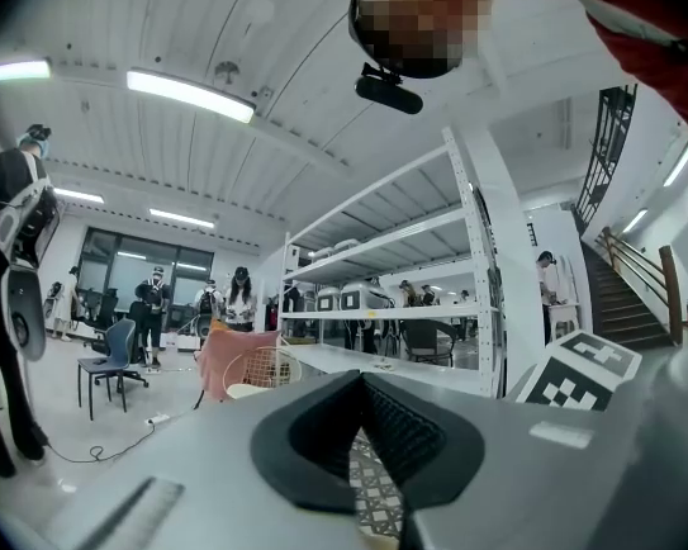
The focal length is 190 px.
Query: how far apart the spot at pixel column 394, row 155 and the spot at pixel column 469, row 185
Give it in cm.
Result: Roughly 162.1 cm in a straight line.
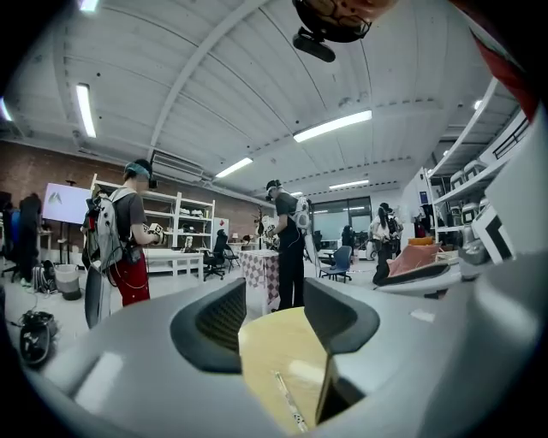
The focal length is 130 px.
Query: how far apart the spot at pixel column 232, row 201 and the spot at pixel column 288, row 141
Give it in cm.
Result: Roughly 297.8 cm in a straight line.
